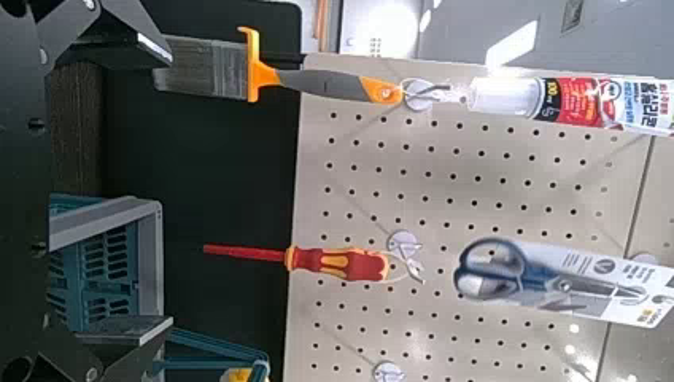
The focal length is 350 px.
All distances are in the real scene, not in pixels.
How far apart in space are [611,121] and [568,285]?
148 mm

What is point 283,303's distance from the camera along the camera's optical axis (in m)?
0.454

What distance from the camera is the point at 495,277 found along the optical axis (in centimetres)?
32.0

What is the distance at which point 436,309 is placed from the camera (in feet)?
1.398

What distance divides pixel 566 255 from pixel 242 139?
1.189 feet

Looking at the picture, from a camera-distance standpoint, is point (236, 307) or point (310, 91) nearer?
point (310, 91)

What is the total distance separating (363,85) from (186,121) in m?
0.238

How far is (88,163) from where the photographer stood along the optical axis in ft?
1.407

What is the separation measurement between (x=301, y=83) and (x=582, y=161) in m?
0.327

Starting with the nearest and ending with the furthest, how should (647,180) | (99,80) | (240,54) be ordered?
(240,54), (647,180), (99,80)

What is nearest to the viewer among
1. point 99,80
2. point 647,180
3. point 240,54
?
point 240,54

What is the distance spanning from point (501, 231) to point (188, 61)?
0.382 metres

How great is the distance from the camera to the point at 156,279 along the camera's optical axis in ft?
1.071

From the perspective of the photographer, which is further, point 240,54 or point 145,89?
point 145,89

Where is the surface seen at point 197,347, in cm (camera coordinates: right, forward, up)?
(-13.8, 33.5, -14.9)

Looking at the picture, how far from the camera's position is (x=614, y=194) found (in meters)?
0.393

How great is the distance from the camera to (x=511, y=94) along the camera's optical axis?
0.952 feet

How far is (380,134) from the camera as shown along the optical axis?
39.8 centimetres

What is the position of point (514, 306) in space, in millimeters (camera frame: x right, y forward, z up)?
(214, 420, -136)

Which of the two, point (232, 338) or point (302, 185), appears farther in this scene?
point (232, 338)

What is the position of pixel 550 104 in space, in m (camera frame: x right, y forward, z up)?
(0.176, 0.285, 0.076)

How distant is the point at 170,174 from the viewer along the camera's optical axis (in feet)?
1.419

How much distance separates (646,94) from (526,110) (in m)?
0.089
